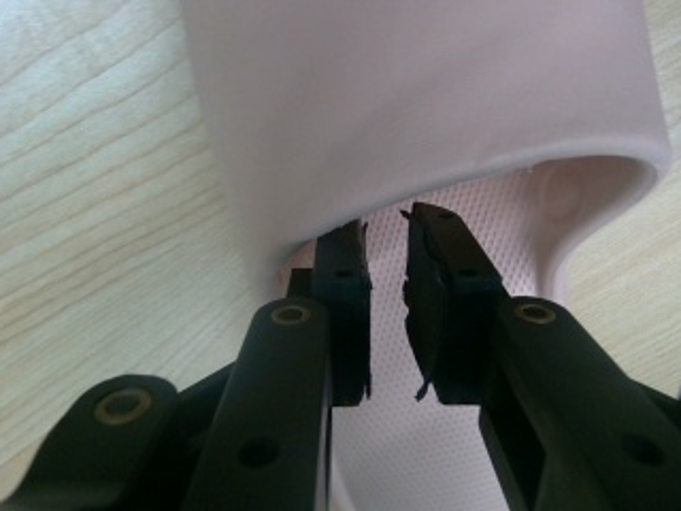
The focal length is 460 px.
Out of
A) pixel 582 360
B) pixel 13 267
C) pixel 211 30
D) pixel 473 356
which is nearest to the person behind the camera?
pixel 582 360

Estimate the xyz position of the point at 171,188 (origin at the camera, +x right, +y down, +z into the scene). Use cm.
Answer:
(-5.4, -2.1, 15.0)

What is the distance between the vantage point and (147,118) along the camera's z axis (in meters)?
0.145

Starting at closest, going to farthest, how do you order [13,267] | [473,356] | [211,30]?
[473,356], [211,30], [13,267]

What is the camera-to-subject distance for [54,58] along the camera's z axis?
140mm

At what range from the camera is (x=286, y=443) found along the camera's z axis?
0.054 metres

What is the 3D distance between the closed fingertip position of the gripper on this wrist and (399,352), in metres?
0.071

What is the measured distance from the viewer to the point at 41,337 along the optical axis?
0.513 ft

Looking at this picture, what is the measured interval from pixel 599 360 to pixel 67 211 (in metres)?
0.153

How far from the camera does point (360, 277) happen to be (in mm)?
86

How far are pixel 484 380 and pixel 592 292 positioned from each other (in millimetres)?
107

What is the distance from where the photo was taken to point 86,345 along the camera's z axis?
0.518 ft

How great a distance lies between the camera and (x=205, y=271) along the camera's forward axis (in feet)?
0.510

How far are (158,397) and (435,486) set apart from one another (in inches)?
5.82

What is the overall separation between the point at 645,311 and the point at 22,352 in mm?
222

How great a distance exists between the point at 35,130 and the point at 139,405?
0.121 meters

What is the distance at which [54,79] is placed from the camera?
0.463 feet

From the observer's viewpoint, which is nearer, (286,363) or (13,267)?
(286,363)

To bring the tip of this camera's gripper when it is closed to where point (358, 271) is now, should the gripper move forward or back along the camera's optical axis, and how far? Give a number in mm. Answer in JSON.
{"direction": "back", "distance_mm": 20}

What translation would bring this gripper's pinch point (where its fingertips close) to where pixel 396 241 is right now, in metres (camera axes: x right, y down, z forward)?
(0.011, 0.000, 0.048)

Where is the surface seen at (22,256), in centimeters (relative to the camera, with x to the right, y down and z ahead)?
(-10.2, 0.0, 15.1)

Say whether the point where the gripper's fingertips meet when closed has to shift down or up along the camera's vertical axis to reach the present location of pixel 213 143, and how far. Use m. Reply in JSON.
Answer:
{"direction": "up", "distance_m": 0.031}

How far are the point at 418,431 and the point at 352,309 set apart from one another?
107 millimetres

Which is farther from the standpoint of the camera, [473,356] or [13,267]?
[13,267]

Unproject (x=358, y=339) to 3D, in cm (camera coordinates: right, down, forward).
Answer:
(0.3, 1.6, 8.6)

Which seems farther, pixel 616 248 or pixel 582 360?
pixel 616 248

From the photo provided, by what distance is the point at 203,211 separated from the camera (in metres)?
0.152
